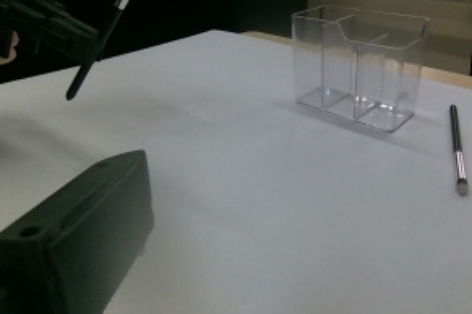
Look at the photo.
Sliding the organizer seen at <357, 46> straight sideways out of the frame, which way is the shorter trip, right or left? right
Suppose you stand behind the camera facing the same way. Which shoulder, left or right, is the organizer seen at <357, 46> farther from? left
